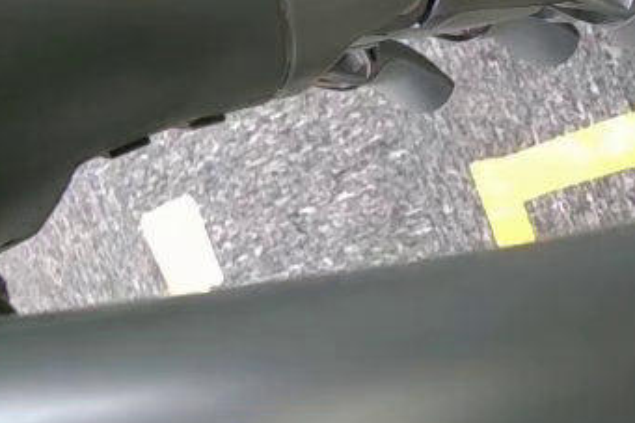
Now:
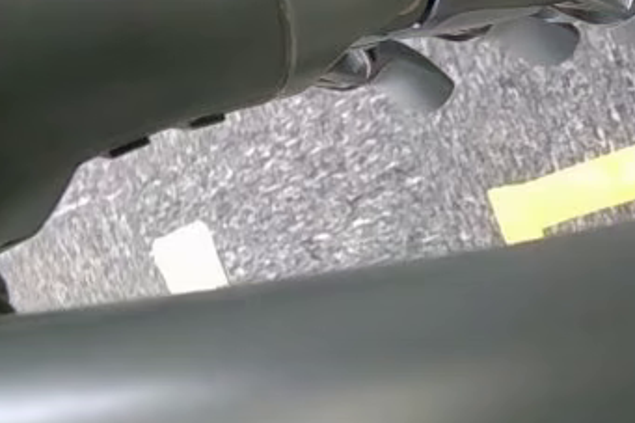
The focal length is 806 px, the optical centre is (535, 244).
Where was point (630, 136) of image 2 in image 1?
[608, 110]
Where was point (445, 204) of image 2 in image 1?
[428, 177]
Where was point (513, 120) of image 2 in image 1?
[494, 93]
